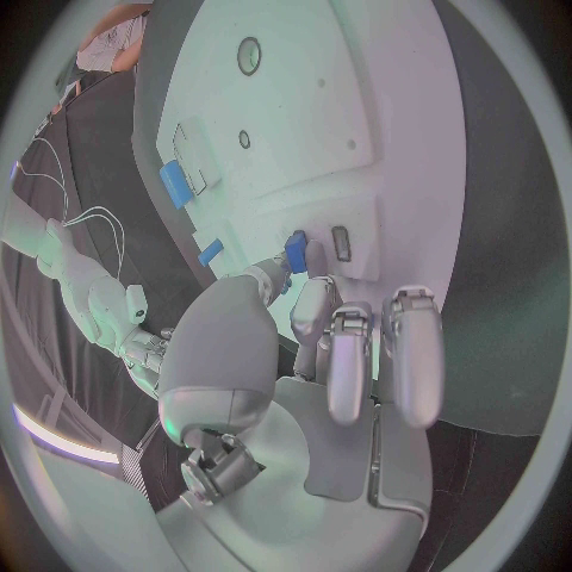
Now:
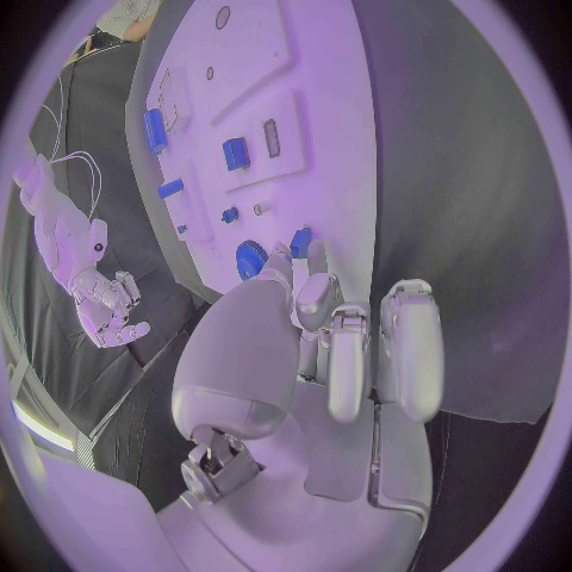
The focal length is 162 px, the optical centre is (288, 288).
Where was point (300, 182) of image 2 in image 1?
[367, 280]
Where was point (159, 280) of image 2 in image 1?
[191, 295]
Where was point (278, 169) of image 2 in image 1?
[346, 270]
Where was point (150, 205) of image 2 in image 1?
[178, 238]
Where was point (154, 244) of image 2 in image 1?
[183, 263]
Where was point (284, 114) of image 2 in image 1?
[358, 224]
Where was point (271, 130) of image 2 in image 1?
[340, 234]
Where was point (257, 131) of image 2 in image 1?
[322, 228]
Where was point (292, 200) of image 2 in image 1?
[356, 290]
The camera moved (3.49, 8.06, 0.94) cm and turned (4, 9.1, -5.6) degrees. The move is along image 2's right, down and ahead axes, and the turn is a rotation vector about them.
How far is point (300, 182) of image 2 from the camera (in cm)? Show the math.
Match in image 1: (367, 280)
Lens distortion: too large to triangulate
Depth ≈ 12.5 cm
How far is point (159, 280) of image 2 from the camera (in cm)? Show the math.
Match in image 1: (191, 295)
Lens distortion: too large to triangulate
Depth ≈ 94.7 cm
